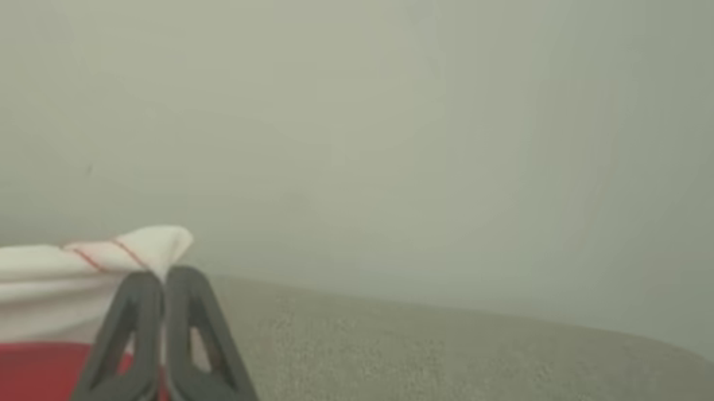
So how far away from us is pixel (264, 4) in this picture? Round it.
52 cm
depth of pixel (503, 15)
Round it.
54 cm
Distance between pixel (375, 71) and pixel (264, 4) please
Round it.
10 cm
Compute the depth of pixel (213, 96) in camera coordinates. Round it.
55 cm
If you stretched a string from pixel (151, 163) straight to pixel (34, 23), how long would it be? Round it.
15 cm
how far is pixel (503, 15) from pixel (213, 96) in real life
Round it.
22 cm
I need to know: is pixel (200, 16) over 30 cm from the camera? Write 1 for yes and 0 for no.
1
How far back from the lens is pixel (34, 23)? Round it.
51 cm
